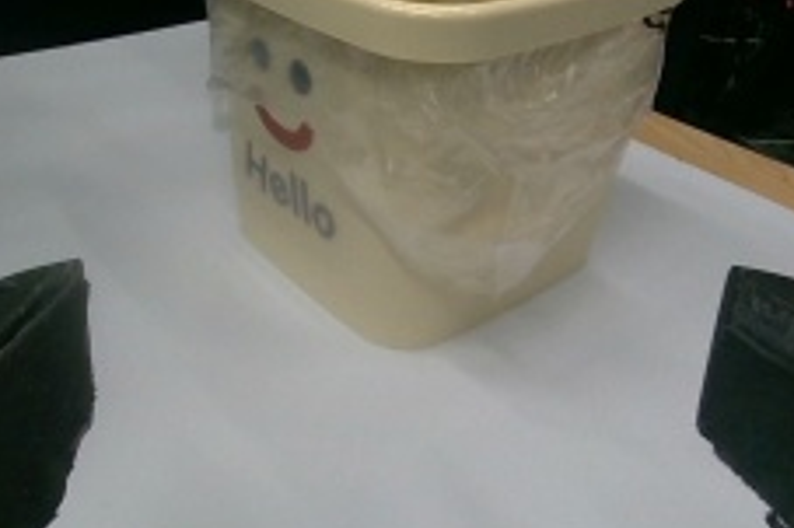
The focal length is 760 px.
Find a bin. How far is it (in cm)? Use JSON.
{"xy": [403, 218], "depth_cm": 28.5}
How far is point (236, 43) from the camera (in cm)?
32.2
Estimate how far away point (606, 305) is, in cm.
35.3
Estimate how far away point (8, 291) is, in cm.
8.2
